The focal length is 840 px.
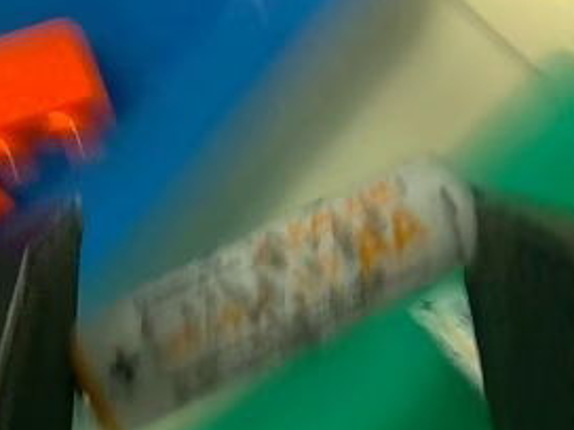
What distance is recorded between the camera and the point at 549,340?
8.2 cm

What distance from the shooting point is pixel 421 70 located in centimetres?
23.0

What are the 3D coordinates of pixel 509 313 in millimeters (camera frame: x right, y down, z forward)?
(22, 10, 90)

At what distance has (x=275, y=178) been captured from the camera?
20.5 cm

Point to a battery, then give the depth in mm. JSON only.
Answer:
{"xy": [277, 270], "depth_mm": 94}

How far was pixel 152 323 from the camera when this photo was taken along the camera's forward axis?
9.0 centimetres

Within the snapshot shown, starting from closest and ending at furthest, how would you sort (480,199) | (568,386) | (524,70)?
(568,386), (480,199), (524,70)

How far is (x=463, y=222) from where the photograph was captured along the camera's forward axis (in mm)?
99

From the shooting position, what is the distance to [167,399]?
0.301 ft

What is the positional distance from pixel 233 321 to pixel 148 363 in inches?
0.40

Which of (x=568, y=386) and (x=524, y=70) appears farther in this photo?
(x=524, y=70)

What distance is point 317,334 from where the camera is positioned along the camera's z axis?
3.78 inches

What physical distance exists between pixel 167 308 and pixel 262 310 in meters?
0.010

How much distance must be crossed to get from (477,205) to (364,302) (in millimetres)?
17

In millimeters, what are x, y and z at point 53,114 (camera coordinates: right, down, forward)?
(-49, -21, 171)

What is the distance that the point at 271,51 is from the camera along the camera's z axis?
7.34 inches
